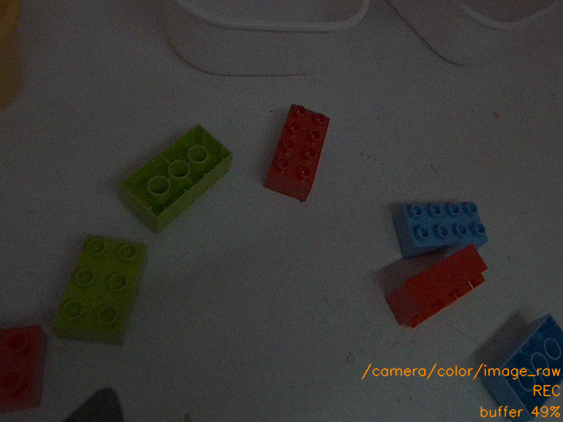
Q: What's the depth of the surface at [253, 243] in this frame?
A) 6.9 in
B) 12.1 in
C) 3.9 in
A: B
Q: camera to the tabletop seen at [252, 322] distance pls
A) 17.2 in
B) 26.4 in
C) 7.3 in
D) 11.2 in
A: D
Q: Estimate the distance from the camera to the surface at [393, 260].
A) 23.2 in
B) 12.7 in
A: B
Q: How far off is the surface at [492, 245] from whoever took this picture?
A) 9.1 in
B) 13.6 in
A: B
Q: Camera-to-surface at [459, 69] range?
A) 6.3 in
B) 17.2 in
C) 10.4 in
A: B
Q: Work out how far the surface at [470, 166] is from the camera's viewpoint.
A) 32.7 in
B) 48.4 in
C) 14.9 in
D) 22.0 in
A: C
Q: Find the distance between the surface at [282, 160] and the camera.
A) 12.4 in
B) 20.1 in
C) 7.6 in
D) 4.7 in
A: A
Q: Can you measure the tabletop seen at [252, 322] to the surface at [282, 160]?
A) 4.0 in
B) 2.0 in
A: A
